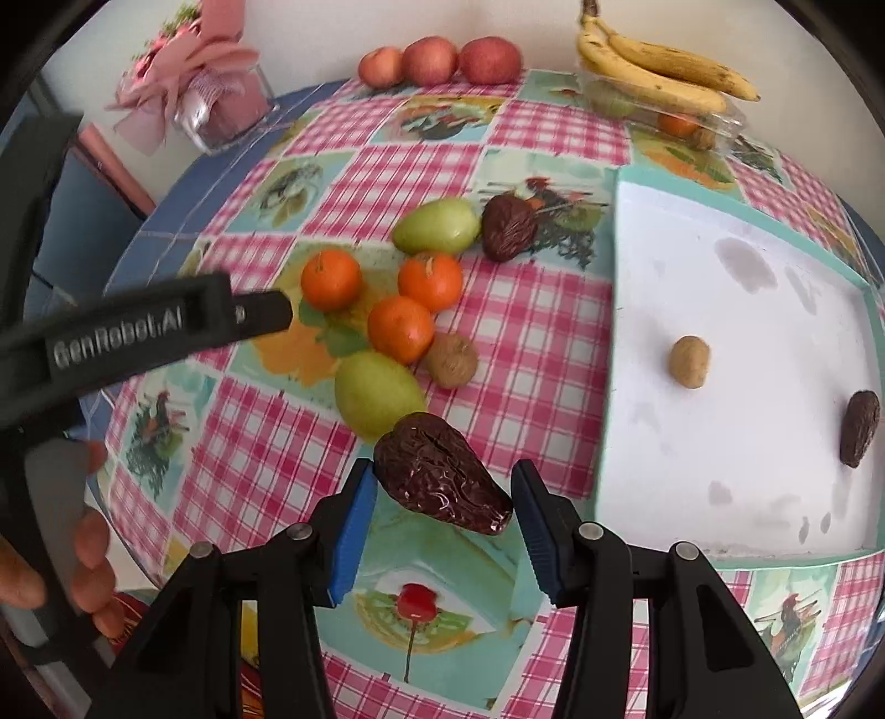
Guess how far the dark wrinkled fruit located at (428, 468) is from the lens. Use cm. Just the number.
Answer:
10.2
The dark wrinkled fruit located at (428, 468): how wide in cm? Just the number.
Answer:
2.7
